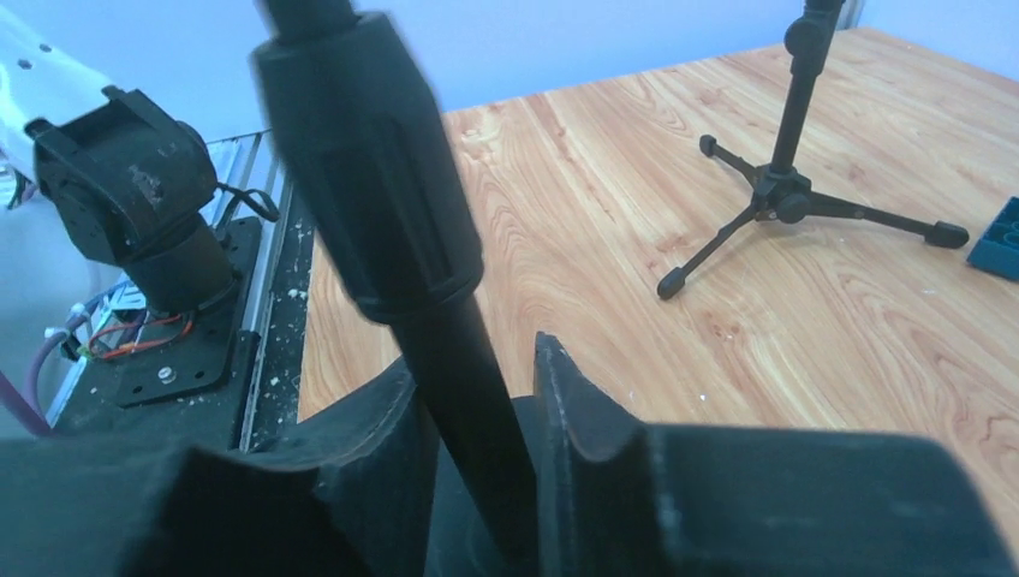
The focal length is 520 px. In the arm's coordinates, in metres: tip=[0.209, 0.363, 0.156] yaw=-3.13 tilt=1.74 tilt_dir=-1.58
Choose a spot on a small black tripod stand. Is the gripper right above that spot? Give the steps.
Small black tripod stand: at (784, 201)
Going straight down, the gripper lands at: (527, 555)
Gap right in the picture ≈ 0.190 m
Gap up in the picture ≈ 0.210 m
Picture right, in the arm's axes = (cos(yaw), sin(yaw)) = (cos(-3.13), sin(-3.13)) = (-1.000, -0.012)
Picture up, in the arm's axes = (-sin(yaw), cos(yaw)) = (0.012, -1.000)
Move = gap right × picture right + gap up × picture up = 0.190 × (-1.000, -0.012) + 0.210 × (0.012, -1.000) = (-0.187, -0.212) m
Goal = tip + move = (0.209, 0.363) + (-0.187, -0.212) = (0.022, 0.151) m
Length of the move = √((-0.187)² + (-0.212)²) = 0.283 m
Lined up (within 0.02 m)? 0.283 ≥ 0.02, so no
